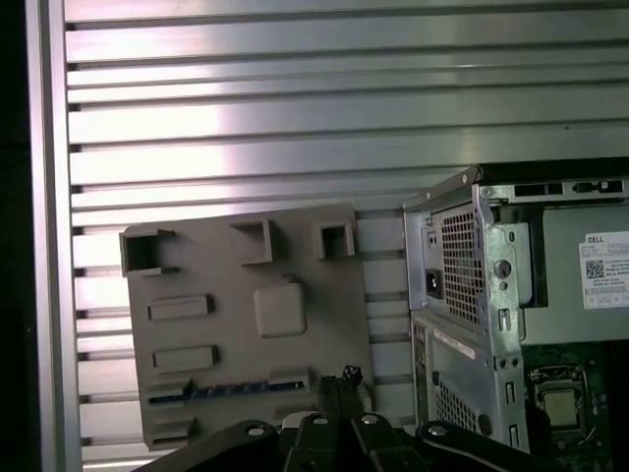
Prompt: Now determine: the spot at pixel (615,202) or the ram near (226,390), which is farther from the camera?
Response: The ram near (226,390).

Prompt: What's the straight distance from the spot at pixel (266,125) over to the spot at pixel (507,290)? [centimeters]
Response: Approximately 26.5 centimeters.

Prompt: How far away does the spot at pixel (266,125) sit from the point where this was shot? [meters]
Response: Approximately 0.375 meters.

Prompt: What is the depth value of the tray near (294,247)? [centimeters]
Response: Approximately 36.5 centimeters.

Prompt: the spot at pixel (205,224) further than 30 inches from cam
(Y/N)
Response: N.

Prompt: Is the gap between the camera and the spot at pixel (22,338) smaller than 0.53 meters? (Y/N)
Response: N.

